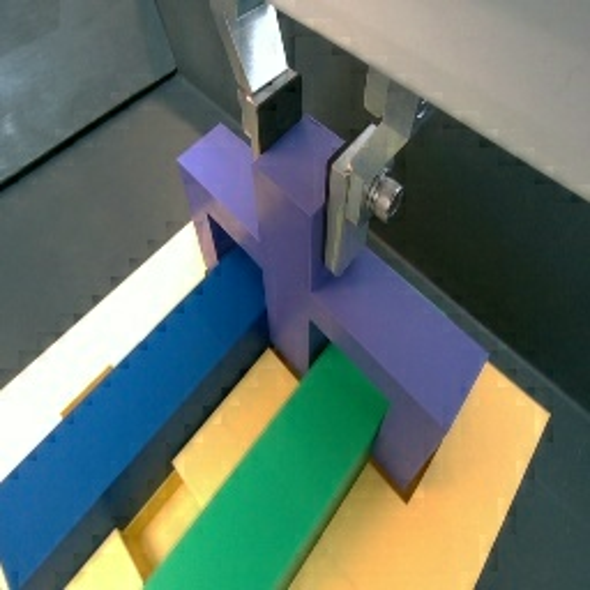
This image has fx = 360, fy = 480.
- If you stretched a string from point (40, 432) straight to point (63, 425), how long would it be?
[A] 74 millimeters
[B] 135 millimeters
[C] 245 millimeters
[D] 40 millimeters
- [D] 40 millimeters
- Depth of point (63, 425) from the viewer?
[A] 311 millimeters
[B] 166 millimeters
- [B] 166 millimeters
- Tell which is farther away: point (386, 259) or point (512, 229).
[A] point (512, 229)
[B] point (386, 259)
- [B] point (386, 259)
- Give the 3D distance separating point (429, 137) and point (512, 229).
[A] 129 millimeters
[B] 225 millimeters
[C] 42 millimeters
[D] 73 millimeters
- [D] 73 millimeters
- Camera distance of point (402, 312)?
[A] 79 millimeters
[B] 43 millimeters
[C] 145 millimeters
- [C] 145 millimeters
- Hey, which is nearer the camera, point (40, 432) or point (558, 109)?
[A] point (558, 109)
[B] point (40, 432)
- [A] point (558, 109)
- I want to know how far point (429, 137) is from the camera.
[A] 256 millimeters
[B] 122 millimeters
[C] 537 millimeters
- [A] 256 millimeters
